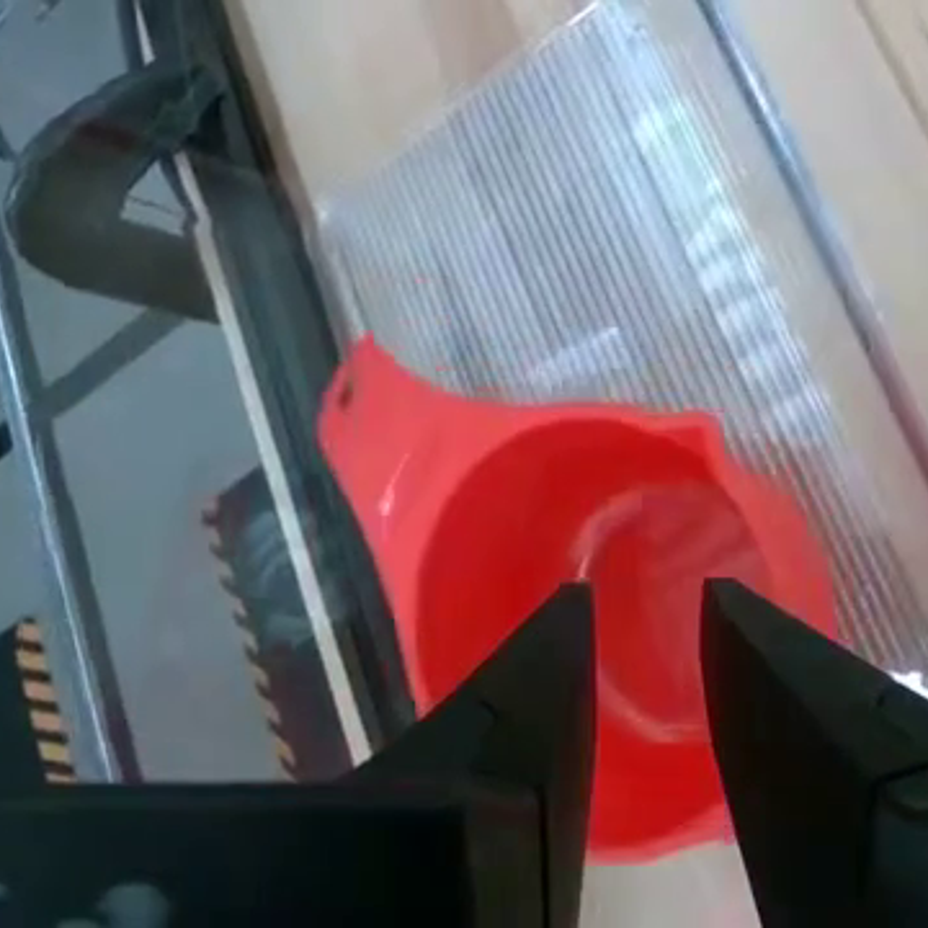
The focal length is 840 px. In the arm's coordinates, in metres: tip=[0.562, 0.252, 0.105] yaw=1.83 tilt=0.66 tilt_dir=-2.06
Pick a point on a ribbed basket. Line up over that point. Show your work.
Ribbed basket: at (586, 233)
Going straight down, the gripper lands at: (812, 584)
Error right in the image: about -0.055 m
Error up in the image: about 0.091 m
Image right, in the arm's axes = (cos(yaw), sin(yaw)) = (cos(1.83), sin(1.83)) = (-0.256, 0.967)
Image up, in the arm's axes = (-sin(yaw), cos(yaw)) = (-0.967, -0.256)
Move = error right * image right + error up * image up = -0.055 * (-0.256, 0.967) + 0.091 * (-0.967, -0.256) = (-0.074, -0.076) m
Goal = tip + move = (0.562, 0.252) + (-0.074, -0.076) = (0.488, 0.176) m
Length of the move = sqrt((-0.074)^2 + (-0.076)^2) = 0.106 m
Lined up before moving (within 0.02 m)? 0.106 >= 0.02, so no
